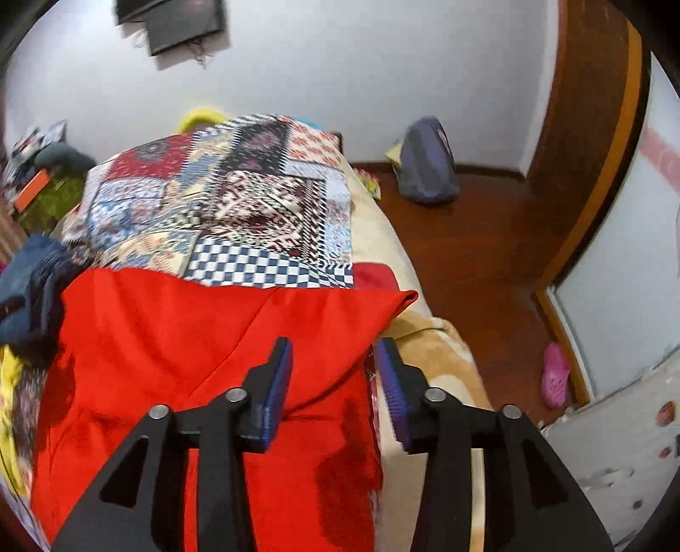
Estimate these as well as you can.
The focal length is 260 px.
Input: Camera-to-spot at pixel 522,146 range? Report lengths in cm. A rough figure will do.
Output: 129 cm
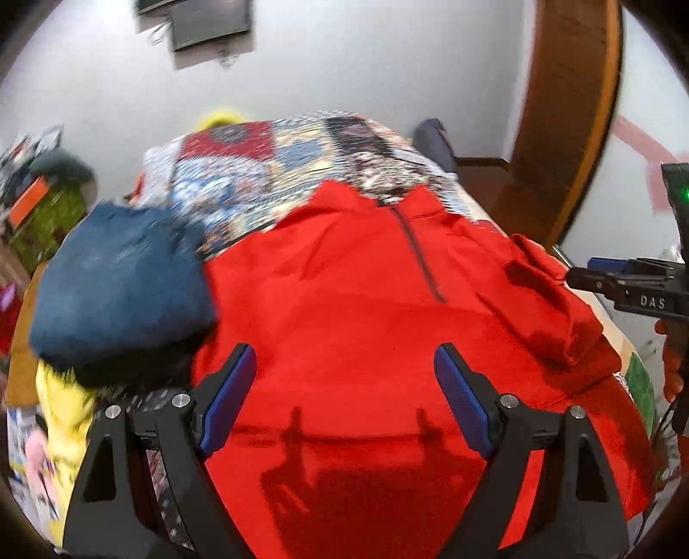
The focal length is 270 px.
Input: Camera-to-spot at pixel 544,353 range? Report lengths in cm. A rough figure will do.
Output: 23 cm
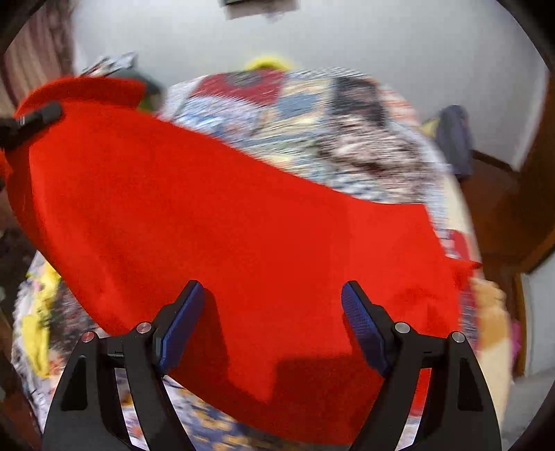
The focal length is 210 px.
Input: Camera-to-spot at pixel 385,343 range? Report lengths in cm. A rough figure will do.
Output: 6 cm
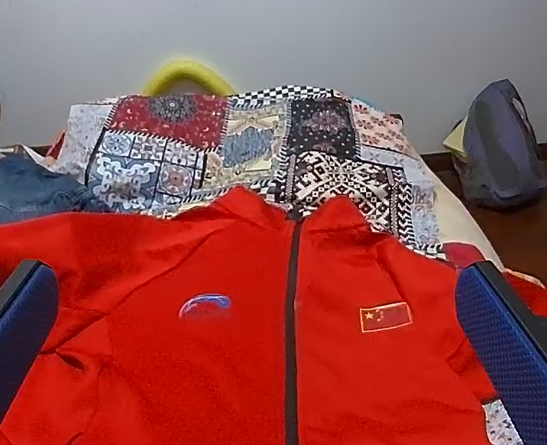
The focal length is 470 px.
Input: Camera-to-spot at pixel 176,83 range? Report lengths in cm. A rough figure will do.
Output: 169 cm
